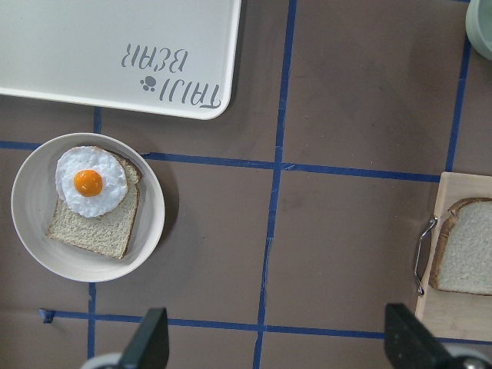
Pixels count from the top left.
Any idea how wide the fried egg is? 9 centimeters
